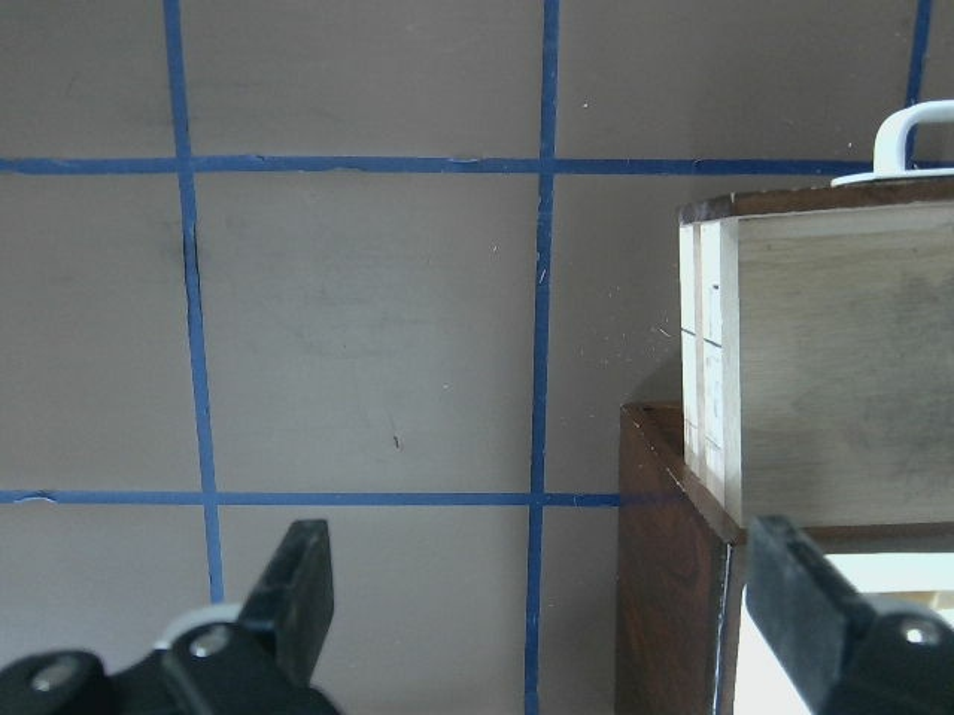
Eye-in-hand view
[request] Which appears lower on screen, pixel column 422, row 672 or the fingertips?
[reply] pixel column 422, row 672
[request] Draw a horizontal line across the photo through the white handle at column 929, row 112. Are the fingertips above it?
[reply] no
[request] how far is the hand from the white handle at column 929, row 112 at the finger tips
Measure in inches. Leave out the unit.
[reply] 11.0
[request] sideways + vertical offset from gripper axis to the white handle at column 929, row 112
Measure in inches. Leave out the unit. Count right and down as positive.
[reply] [7.1, -4.5]
